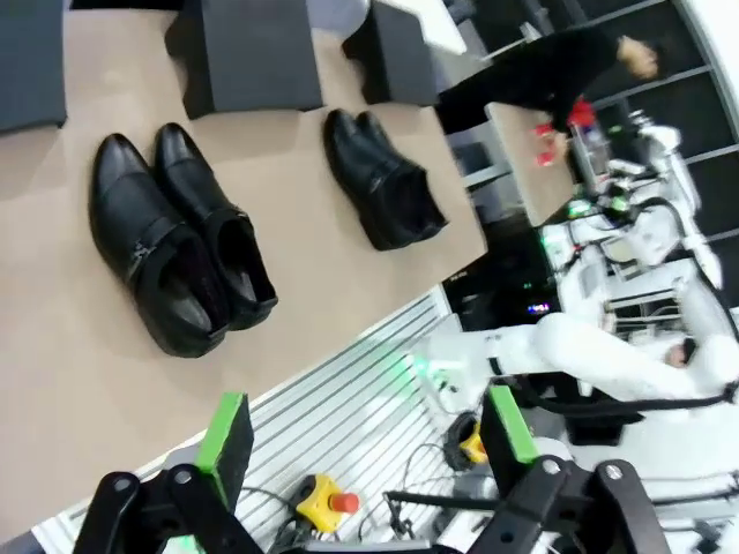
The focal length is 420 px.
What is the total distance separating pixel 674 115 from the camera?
3116 millimetres

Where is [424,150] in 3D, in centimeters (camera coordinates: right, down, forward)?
(13.1, -31.3, 94.8)

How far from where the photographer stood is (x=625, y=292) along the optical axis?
8.666ft

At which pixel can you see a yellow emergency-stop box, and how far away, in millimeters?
(325, 502), 629 millimeters

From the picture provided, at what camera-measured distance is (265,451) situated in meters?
0.656

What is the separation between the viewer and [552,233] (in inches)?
71.80

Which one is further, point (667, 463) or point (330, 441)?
point (667, 463)

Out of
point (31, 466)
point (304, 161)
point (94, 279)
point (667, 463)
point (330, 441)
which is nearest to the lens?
point (31, 466)

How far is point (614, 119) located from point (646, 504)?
4633mm

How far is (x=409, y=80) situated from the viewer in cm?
83.4

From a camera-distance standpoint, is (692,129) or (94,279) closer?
(94,279)

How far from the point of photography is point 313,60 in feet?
1.996

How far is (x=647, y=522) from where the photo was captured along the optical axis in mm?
69

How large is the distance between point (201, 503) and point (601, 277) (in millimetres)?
2900

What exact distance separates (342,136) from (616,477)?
69.2 centimetres

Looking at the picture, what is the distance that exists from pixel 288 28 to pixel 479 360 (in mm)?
768

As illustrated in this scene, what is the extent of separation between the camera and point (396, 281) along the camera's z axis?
76.6 cm

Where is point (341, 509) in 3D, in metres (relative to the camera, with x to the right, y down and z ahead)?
(-0.045, 0.374, 0.623)
